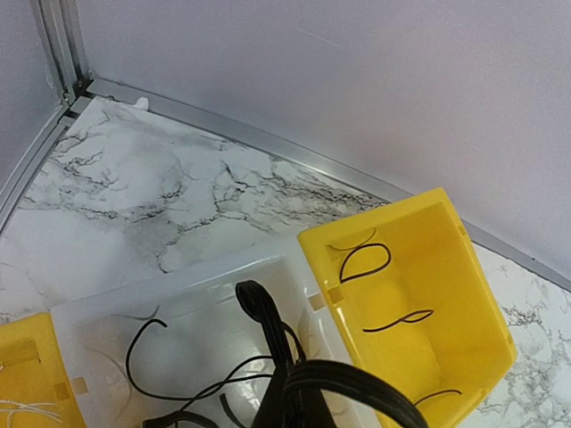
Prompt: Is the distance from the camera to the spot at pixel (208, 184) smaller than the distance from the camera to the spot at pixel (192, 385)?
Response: No.

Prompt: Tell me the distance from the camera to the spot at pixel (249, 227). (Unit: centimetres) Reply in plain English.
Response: About 22.5 cm from the camera.

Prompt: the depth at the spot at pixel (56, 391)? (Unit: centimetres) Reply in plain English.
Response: Close to 8.4 cm.

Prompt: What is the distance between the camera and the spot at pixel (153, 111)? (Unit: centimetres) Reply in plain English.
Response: About 25.1 cm from the camera.

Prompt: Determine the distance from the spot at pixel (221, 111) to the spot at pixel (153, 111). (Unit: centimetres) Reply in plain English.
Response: 6.7 cm or so.

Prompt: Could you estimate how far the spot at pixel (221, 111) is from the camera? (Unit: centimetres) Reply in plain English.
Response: 26.9 cm.

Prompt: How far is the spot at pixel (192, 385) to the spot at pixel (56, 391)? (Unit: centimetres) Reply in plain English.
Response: Around 9.4 cm.

